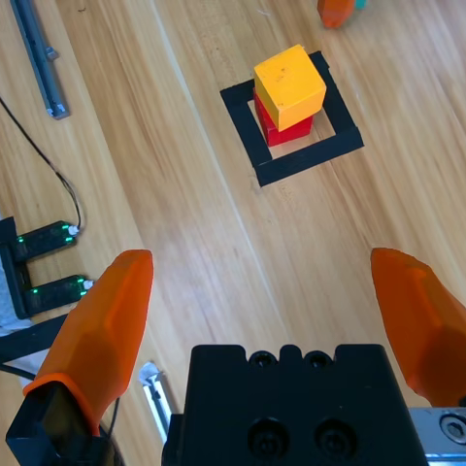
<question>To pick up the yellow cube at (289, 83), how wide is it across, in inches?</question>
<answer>Around 1.8in across.</answer>
